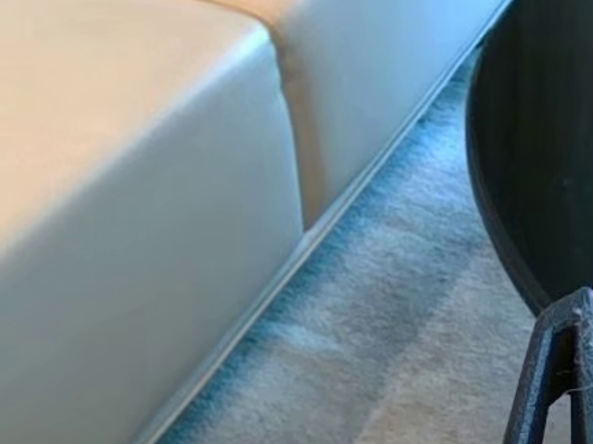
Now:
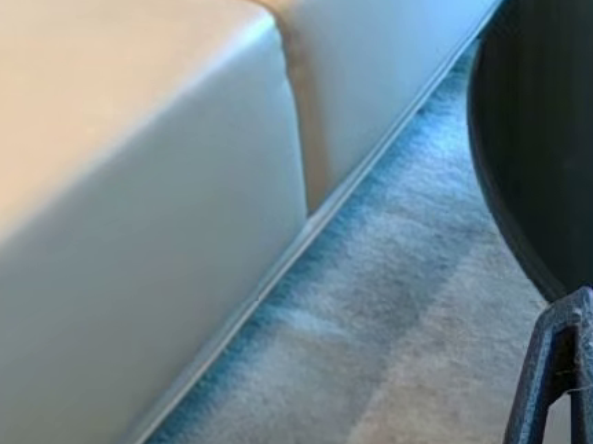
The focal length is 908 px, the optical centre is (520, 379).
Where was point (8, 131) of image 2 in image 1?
out of view
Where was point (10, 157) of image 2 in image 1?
out of view
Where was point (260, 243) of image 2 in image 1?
[255, 260]
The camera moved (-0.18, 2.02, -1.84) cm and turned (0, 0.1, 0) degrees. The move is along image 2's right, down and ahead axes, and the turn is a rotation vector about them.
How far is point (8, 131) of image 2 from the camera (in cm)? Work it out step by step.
Match in image 1: out of view, so can't triangulate
Depth by eye: about 68.2 cm
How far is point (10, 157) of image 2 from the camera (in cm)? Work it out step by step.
Match in image 1: out of view, so can't triangulate
Depth by eye: about 65.8 cm
